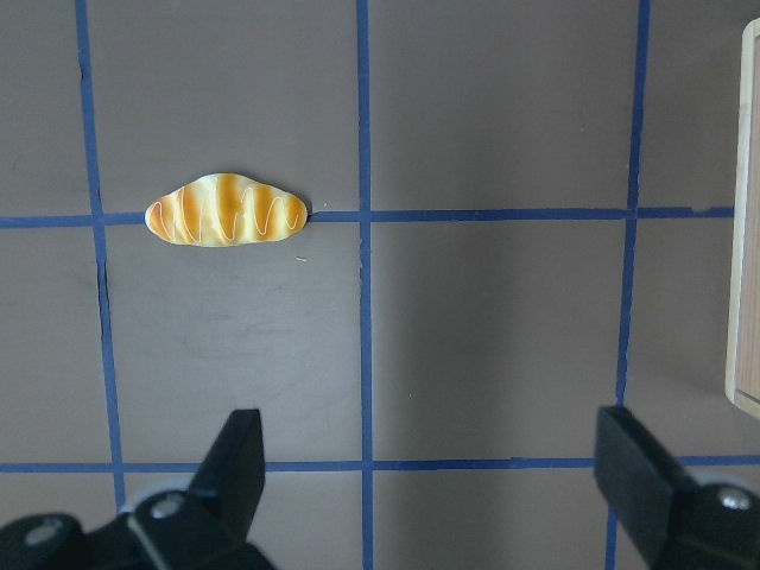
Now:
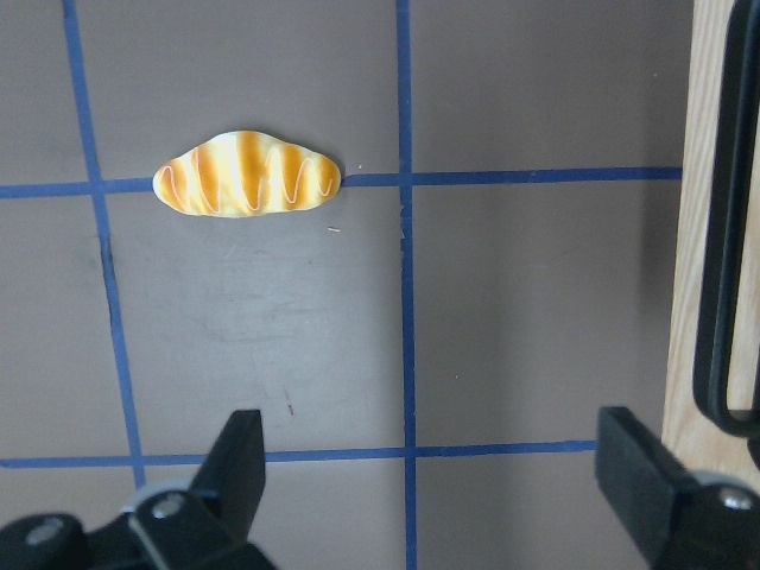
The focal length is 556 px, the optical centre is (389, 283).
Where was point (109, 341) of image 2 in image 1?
[100, 355]
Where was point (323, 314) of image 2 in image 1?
[290, 334]
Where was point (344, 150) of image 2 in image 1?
[311, 190]
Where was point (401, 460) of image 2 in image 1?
[359, 472]
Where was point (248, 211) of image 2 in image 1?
[225, 242]
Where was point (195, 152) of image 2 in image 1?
[181, 190]
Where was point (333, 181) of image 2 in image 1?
[299, 216]
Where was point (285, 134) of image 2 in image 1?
[260, 176]
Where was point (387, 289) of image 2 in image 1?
[348, 313]
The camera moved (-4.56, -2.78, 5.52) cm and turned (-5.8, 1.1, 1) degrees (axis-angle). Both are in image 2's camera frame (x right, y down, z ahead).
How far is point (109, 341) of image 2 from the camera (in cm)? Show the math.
In image 1: (100, 355)
Lens distortion: small
Without the rotation = (100, 355) rotated by (5.8, -1.1, -1) degrees = (90, 304)
Parallax in y = 304 - 341 = -37 px
Pixels from centre = 304 - 283 = 21 px
Depth = (focal length * move down - pixels from centre * move ahead) / parallax = (556 * (-2.78) - 21 * 5.52) / (-37) = (-1545.68 - 115.92) / (-37) = -1661.6 / (-37) = 44.9 cm
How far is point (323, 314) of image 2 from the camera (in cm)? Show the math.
In image 1: (290, 334)
Lens distortion: small
Without the rotation = (290, 334) rotated by (5.8, -1.1, -1) degrees = (280, 279)
Parallax in x = 280 - 323 = -43 px
Pixels from centre = 280 - 389 = -109 px
Depth = (focal length * move right - pixels from centre * move ahead) / parallax = (556 * (-4.56) - (-109) * 5.52) / (-43) = (-2535.36 - (-601.68)) / (-43) = -1933.68 / (-43) = 45.0 cm
